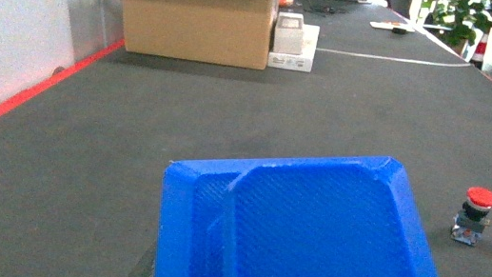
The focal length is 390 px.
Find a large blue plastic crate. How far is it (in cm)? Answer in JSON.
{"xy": [294, 265], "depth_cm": 6.2}
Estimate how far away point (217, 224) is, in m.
0.068
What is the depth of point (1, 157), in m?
0.662
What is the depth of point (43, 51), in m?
0.981
